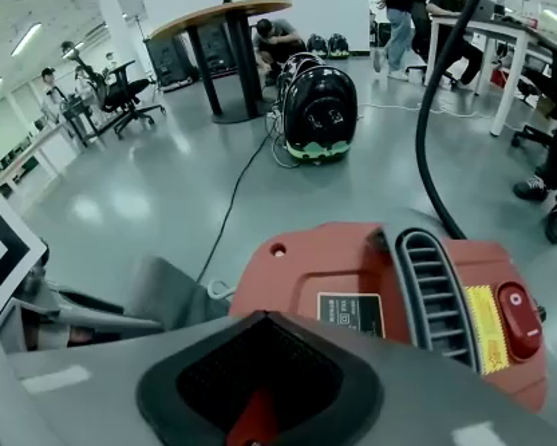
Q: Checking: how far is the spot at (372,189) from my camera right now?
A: 735 millimetres.
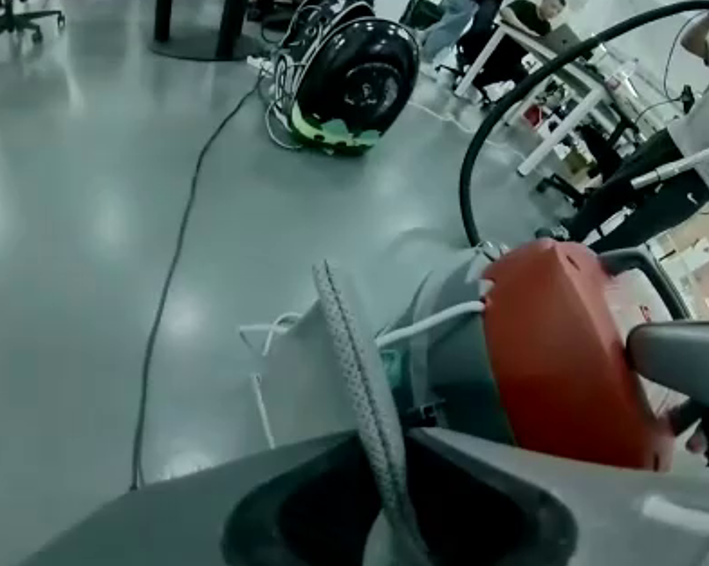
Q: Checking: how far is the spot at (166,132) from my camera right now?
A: 626 millimetres.
